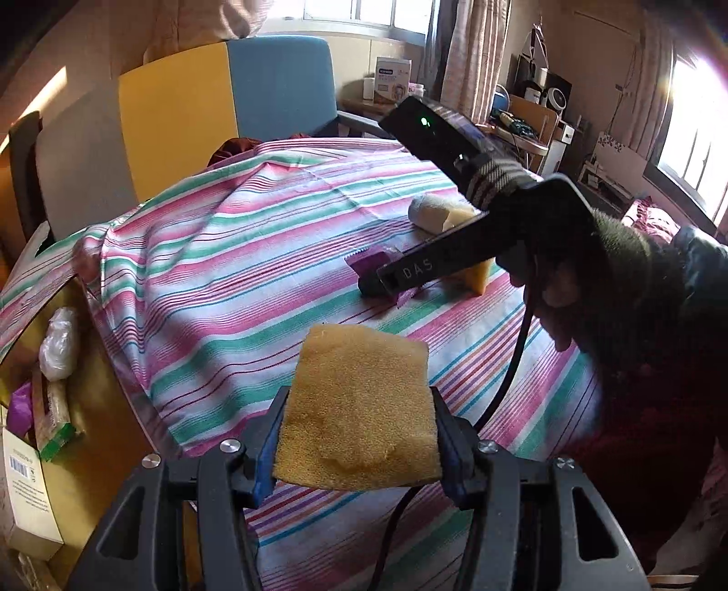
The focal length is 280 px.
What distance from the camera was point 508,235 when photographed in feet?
0.367

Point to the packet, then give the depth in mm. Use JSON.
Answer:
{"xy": [366, 262], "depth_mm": 225}

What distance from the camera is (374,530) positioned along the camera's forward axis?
118 mm

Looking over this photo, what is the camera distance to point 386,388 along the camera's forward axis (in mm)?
101

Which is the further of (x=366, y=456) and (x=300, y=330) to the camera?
(x=300, y=330)

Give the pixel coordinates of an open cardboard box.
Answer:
[41, 409]

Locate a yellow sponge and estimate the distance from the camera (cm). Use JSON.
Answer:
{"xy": [360, 409], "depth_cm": 9.5}

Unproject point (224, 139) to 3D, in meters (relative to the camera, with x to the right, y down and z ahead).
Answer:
(-0.427, -0.571, 0.687)

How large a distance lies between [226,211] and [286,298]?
0.167m

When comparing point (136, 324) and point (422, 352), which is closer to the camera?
point (422, 352)

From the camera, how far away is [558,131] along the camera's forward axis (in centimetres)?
130.6

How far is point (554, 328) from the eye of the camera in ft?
0.464

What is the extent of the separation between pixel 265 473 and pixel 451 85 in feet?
5.755

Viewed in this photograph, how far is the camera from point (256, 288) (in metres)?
0.232

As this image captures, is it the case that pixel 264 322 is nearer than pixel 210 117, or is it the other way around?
pixel 264 322

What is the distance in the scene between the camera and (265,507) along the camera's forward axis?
12.1 centimetres

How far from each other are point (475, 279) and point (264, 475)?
0.228 m

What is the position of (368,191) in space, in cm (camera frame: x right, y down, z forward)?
(1.6, -18.2, 37.3)

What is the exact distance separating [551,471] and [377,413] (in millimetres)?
63

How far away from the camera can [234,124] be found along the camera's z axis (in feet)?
2.204

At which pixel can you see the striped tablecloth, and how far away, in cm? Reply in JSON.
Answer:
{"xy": [219, 273], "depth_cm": 24.1}
